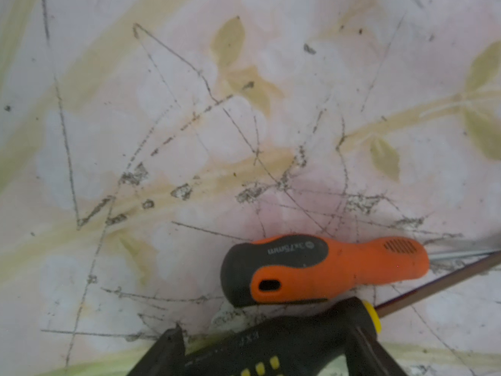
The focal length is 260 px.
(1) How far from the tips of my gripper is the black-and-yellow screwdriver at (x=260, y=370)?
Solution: 0.3 in
